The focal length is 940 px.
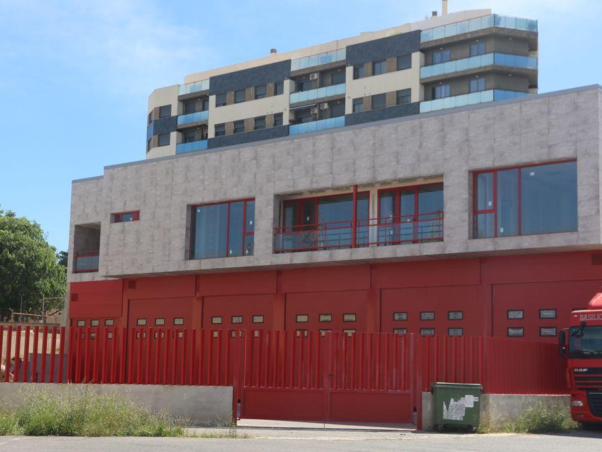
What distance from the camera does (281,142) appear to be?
1320 inches

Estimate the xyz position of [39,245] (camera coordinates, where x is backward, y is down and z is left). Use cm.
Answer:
(-7125, 147, 1984)

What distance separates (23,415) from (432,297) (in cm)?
1544

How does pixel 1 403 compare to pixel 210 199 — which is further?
pixel 210 199

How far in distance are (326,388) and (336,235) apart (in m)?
11.8

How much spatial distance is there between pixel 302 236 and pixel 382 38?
46.2 metres

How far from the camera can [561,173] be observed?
27.7 m

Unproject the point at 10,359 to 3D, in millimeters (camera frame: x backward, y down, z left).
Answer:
(-20953, 2973, 6491)

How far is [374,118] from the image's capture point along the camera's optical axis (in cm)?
7481

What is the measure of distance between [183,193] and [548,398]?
58.2 ft

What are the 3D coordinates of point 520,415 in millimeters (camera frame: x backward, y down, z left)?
(-21422, 4322, -5017)

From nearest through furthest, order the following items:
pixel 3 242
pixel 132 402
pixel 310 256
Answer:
1. pixel 132 402
2. pixel 310 256
3. pixel 3 242

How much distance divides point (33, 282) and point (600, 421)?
54398mm

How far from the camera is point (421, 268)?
30.8m

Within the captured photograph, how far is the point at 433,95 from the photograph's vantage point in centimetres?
7425

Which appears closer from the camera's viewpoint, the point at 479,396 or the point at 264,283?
the point at 479,396

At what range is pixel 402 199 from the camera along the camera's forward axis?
105ft

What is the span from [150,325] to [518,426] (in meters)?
19.5

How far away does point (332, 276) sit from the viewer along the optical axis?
32.7 meters

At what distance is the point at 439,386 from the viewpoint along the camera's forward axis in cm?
2044

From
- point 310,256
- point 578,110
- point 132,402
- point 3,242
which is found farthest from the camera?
point 3,242

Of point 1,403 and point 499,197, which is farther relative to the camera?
point 499,197

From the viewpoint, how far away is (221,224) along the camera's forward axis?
3494cm
